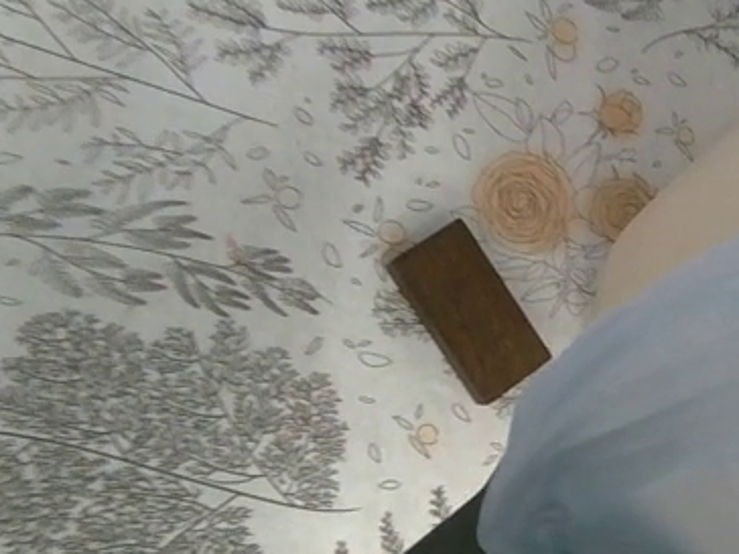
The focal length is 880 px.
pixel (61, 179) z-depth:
30.4 cm
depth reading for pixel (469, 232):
32.1 cm
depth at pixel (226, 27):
31.9 cm
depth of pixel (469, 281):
30.3 cm
